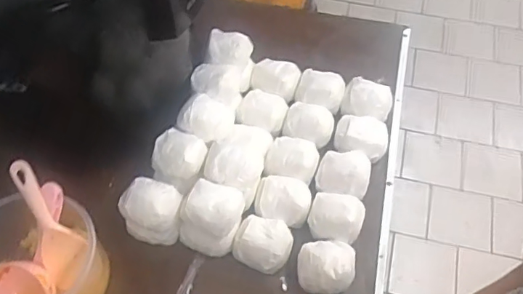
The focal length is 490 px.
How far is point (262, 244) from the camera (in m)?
0.708
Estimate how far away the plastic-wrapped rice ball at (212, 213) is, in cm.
73.1
